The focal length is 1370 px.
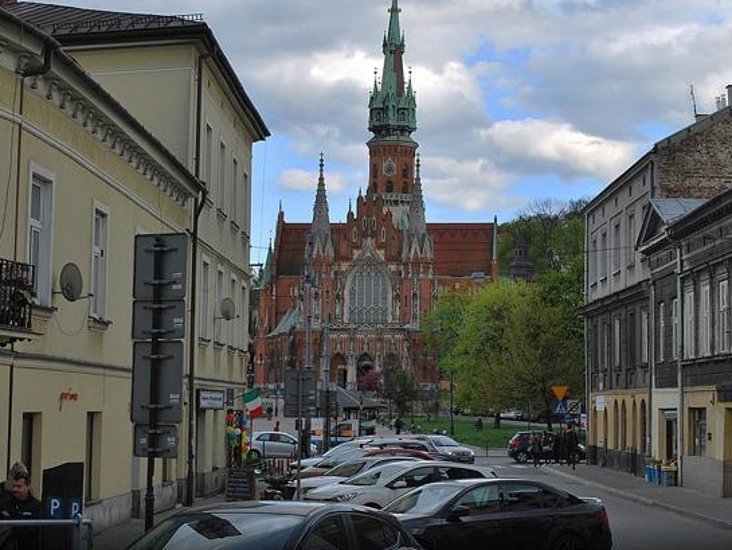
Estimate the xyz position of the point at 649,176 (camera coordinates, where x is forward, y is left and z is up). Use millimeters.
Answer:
(46608, -9716, 3361)

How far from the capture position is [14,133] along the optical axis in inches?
700

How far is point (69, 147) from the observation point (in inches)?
806

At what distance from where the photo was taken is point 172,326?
1464 cm

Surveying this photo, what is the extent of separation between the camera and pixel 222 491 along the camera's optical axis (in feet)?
120

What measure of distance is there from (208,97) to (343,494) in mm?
12435

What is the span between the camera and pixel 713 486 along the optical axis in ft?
123

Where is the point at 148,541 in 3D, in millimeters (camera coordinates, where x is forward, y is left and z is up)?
(11079, 1749, -2138)

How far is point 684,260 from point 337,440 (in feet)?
77.5

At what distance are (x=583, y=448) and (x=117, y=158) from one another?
44.7 meters

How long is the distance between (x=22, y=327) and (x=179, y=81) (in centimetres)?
1599

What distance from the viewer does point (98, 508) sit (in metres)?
22.9

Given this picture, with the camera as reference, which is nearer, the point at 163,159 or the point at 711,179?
the point at 163,159

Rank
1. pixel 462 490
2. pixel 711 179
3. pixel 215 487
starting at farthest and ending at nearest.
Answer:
1. pixel 711 179
2. pixel 215 487
3. pixel 462 490

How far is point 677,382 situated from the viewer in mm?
41648

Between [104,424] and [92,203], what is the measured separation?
4.15 metres

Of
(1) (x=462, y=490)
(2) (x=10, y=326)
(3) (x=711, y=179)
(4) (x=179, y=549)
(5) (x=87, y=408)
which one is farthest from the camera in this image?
(3) (x=711, y=179)

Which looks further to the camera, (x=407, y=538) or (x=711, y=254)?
(x=711, y=254)

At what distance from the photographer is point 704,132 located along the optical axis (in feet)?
152

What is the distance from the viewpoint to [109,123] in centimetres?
2248

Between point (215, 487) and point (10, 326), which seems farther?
point (215, 487)

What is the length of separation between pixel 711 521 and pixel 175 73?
15.4 m

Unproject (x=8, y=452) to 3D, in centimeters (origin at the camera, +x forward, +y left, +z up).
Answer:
(1798, 465, -231)
